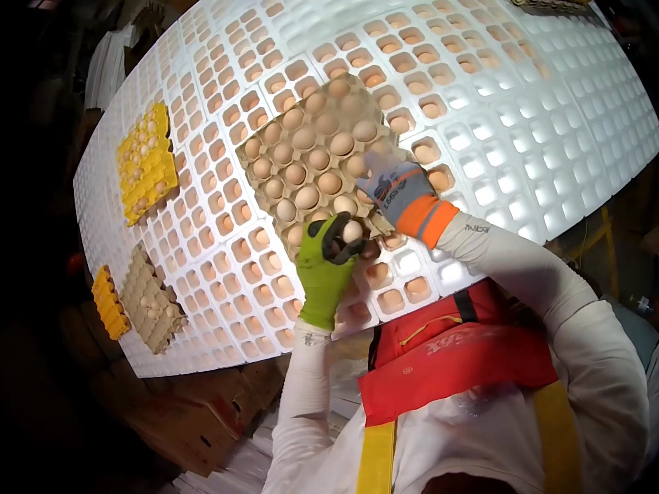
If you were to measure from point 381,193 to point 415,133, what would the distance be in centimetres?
18.1

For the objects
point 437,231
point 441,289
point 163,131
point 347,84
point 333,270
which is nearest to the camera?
point 437,231

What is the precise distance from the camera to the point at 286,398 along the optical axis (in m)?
0.347

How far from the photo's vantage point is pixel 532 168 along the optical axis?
392mm

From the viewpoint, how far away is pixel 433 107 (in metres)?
0.421

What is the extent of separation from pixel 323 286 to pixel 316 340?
8.1 cm

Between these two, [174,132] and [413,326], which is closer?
[413,326]

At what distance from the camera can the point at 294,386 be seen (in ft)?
1.144

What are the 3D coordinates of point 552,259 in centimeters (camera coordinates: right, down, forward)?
(27.5, 1.8, 22.2)

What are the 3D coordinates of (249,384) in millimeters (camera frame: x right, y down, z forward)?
(-492, 845, 1332)

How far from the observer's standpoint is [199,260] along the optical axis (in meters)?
0.584

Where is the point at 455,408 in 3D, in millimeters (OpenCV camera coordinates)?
(114, 149, 174)

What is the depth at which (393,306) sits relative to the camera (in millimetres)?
514

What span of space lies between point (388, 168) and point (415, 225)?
0.083m

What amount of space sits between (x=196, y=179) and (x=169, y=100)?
1.061ft

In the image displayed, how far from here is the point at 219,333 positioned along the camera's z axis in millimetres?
623

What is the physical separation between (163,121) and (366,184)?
2.088ft

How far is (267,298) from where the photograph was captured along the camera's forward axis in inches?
22.36

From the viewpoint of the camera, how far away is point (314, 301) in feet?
1.174

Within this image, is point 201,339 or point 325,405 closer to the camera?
point 325,405

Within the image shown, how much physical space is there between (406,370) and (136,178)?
32.41 inches

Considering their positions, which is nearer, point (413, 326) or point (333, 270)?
point (333, 270)

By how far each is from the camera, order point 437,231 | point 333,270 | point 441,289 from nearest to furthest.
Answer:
point 437,231, point 333,270, point 441,289
